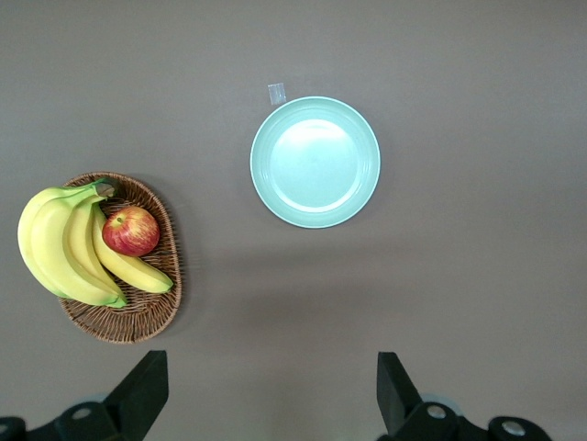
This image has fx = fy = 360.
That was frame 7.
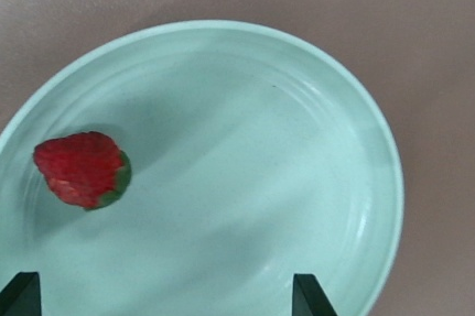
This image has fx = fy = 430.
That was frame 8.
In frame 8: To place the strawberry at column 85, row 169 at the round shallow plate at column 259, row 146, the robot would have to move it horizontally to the right in the image.
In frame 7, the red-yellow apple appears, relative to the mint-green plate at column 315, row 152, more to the left.
